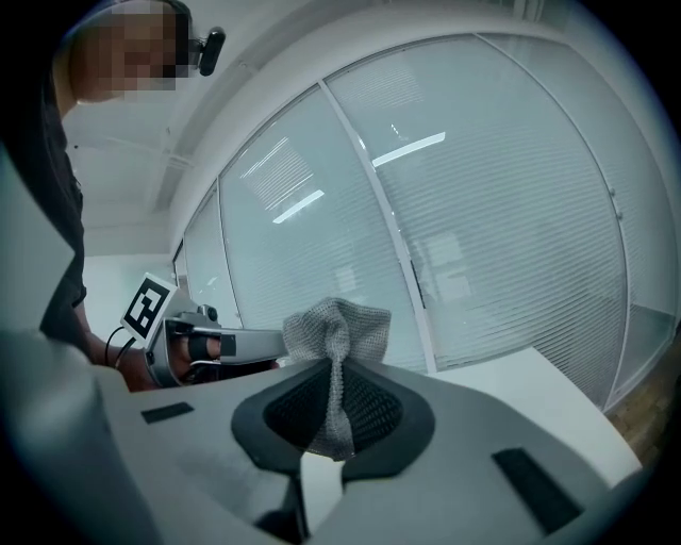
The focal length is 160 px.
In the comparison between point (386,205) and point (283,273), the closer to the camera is point (386,205).
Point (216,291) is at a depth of 43 inches.
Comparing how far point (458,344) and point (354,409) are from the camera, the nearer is point (354,409).
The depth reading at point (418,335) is 21 inches.
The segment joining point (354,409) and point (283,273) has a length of 29 inches.
